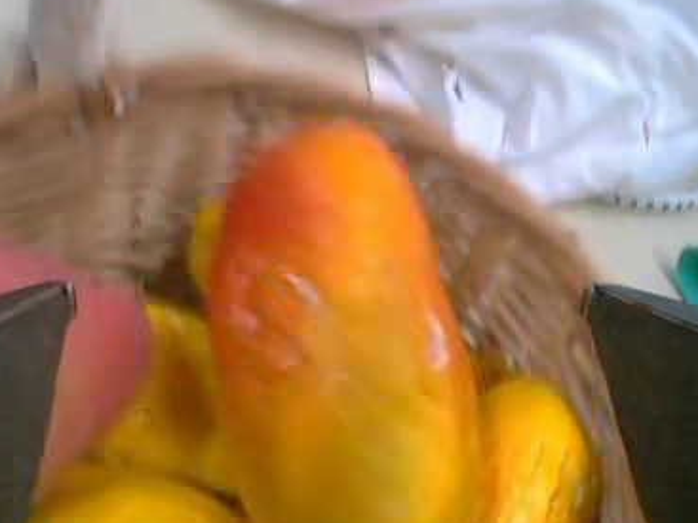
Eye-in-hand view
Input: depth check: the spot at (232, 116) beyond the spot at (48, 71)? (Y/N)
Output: Y
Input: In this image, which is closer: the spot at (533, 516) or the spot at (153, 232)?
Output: the spot at (533, 516)
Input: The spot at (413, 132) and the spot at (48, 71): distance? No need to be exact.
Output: 10 cm
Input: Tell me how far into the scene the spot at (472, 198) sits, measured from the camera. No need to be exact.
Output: 24 cm
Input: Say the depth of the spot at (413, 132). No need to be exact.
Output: 22 cm
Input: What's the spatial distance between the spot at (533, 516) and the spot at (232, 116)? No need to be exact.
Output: 13 cm
